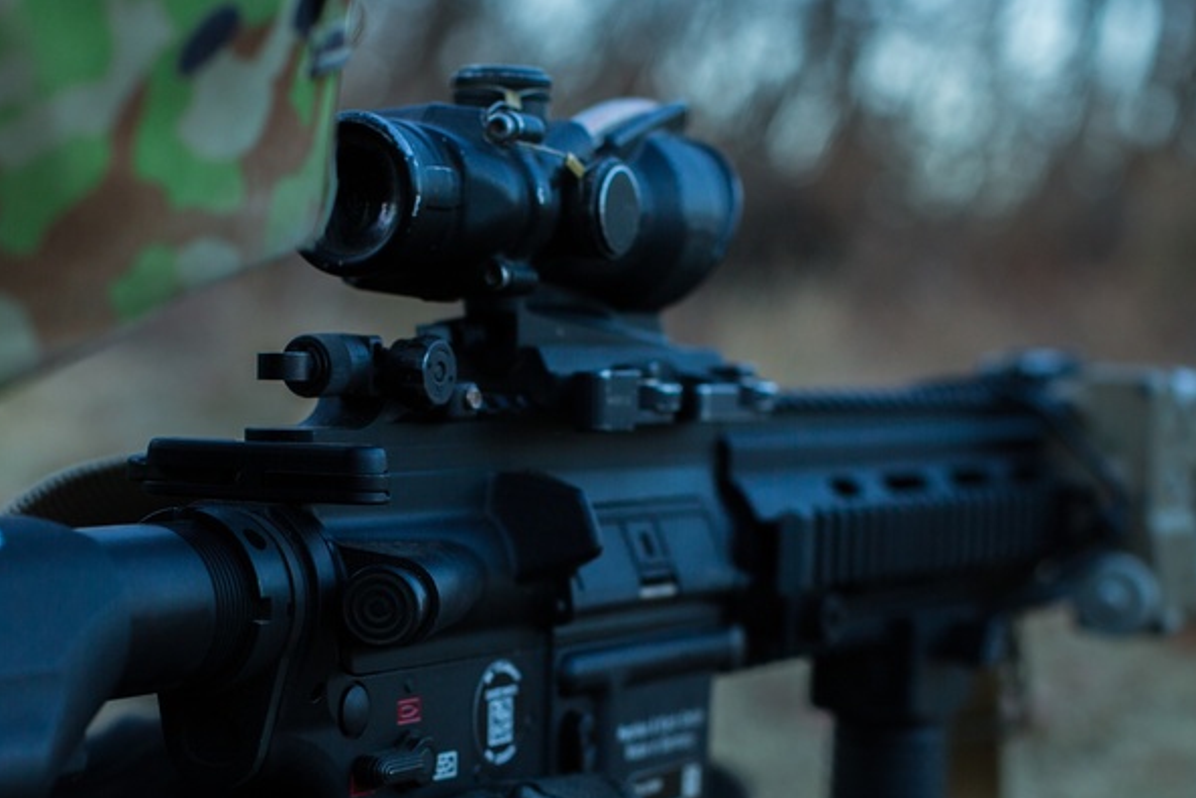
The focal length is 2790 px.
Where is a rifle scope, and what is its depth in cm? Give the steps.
Position in the image: (528, 196)
Endpoints: (338, 192), (738, 205)
Apparent size = sqrt((738 - 338)^2 + (205 - 192)^2) = 400 px
Real size ≈ 10.2 cm
Distance = focal length * real size / apparent size = 2790 * 10.2 / 400 = 71.1 cm
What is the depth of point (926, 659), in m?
0.915
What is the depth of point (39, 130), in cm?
52.7
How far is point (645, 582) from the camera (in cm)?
74.5
